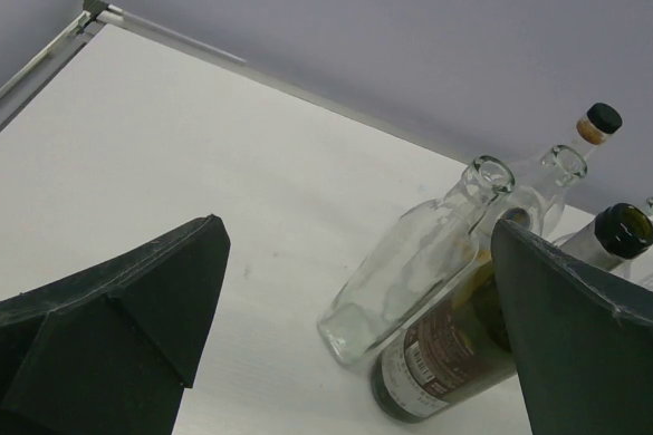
How far forward, along the gripper's axis, is the black cap @ (624,230) from the tips of the jaws in millimetres? Just the number.
56

Is the black cap @ (624,230) on the left or right of the gripper as seen in the photo?
right

